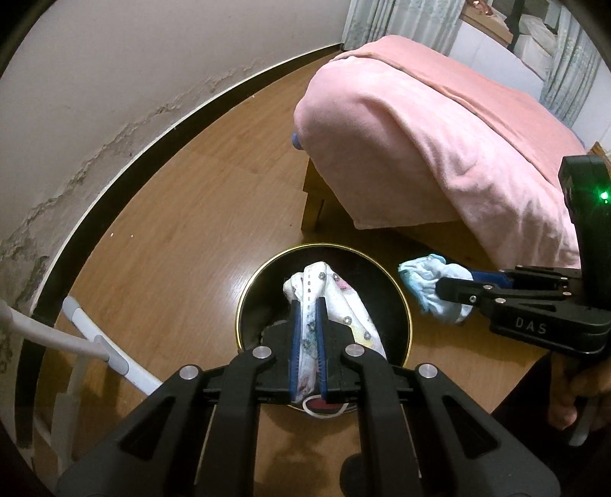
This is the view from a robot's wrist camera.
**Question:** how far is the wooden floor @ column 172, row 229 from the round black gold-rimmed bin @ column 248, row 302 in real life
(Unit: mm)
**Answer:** 434mm.

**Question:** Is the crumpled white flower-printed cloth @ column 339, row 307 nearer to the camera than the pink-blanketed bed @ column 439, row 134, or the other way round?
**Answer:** The crumpled white flower-printed cloth.

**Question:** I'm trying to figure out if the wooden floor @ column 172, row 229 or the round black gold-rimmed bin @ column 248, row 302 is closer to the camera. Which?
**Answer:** The round black gold-rimmed bin.

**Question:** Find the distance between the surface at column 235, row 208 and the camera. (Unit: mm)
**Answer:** 655mm.

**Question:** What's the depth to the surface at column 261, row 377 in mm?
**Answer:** 70mm.

